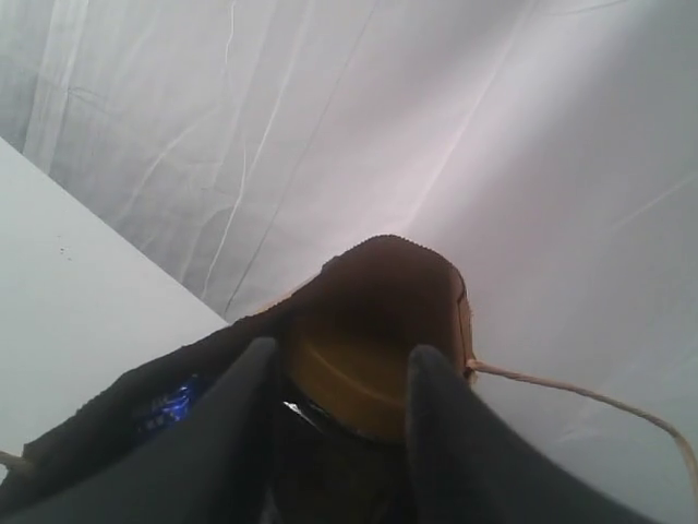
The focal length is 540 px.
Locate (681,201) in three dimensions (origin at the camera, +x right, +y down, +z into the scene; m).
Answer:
(0.259, -0.028, 0.421)

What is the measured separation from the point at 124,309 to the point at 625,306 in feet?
1.497

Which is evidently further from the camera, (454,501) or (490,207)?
(490,207)

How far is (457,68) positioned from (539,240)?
16.9 centimetres

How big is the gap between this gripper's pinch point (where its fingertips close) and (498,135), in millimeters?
395

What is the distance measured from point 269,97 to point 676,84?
369 mm

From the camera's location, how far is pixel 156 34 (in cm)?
61.8

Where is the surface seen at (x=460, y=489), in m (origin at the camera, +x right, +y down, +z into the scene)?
(0.016, 0.036, 0.077)

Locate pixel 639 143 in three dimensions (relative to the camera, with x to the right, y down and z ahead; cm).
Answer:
(22.8, -7.3, 42.3)

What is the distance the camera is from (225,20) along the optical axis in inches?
22.41

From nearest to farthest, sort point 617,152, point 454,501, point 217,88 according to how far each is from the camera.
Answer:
point 454,501
point 617,152
point 217,88

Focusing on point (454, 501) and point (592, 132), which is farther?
point (592, 132)

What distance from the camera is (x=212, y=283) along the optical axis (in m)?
0.682

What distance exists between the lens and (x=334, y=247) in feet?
1.915

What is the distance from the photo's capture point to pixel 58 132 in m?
0.740

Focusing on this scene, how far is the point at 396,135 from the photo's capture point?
20.31 inches

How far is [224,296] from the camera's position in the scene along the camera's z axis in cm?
67.8

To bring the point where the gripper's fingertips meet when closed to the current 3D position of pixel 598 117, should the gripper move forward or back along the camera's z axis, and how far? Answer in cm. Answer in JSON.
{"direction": "forward", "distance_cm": 31.1}

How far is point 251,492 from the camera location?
0.305 ft

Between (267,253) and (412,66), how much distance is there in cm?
27.0

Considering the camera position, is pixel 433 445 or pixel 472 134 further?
pixel 472 134

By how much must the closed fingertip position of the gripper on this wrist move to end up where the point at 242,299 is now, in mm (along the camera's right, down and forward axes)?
(-129, 45, 544)

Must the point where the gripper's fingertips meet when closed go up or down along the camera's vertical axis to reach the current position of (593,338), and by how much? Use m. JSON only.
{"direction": "down", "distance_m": 0.059}

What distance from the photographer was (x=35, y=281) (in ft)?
1.652

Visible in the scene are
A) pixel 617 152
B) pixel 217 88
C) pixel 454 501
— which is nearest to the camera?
pixel 454 501

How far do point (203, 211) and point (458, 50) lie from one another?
0.357m

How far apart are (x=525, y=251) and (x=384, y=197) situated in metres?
0.144
